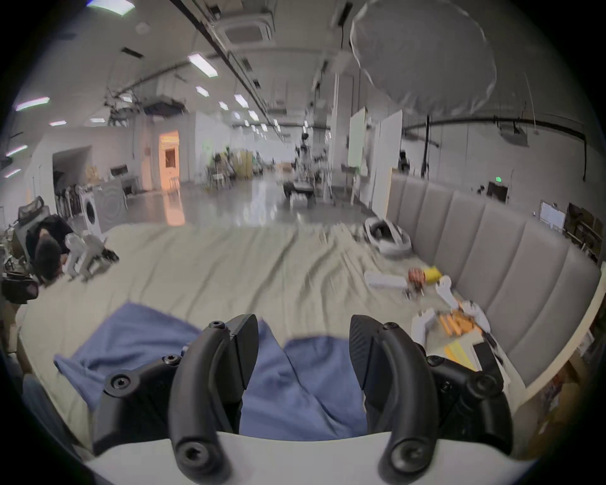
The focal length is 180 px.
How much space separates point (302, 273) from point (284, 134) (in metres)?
7.136

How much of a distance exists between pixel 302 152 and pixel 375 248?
3517 mm

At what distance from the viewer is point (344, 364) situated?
29.8 centimetres

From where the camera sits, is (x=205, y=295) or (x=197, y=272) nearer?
(x=205, y=295)

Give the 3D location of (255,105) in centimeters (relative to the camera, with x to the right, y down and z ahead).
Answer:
(-188.2, -542.4, 560.7)

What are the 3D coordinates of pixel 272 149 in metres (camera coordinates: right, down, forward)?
(-1.209, -3.745, 6.514)

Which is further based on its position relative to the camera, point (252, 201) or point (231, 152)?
point (231, 152)

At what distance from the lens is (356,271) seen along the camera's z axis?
0.622 metres

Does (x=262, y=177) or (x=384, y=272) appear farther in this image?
(x=262, y=177)

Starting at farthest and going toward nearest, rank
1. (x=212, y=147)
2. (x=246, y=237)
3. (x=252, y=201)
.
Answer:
(x=212, y=147)
(x=252, y=201)
(x=246, y=237)

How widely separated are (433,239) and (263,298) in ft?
2.266

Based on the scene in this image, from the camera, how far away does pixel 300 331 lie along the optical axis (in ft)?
1.263

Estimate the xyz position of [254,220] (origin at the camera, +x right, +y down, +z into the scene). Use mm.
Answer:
(-759, -361, 2749)

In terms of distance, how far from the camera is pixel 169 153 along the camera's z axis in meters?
5.153

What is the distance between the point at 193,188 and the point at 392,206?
6.221m

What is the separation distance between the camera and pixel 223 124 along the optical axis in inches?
233.77

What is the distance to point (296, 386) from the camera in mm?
263

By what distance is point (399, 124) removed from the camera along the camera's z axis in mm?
1957

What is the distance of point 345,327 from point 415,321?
7.55 inches

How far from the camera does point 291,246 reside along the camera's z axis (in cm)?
77.3

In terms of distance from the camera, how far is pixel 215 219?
9.035 feet

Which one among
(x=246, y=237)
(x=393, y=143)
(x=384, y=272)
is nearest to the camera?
(x=384, y=272)

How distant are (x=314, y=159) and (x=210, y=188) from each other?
3460 mm
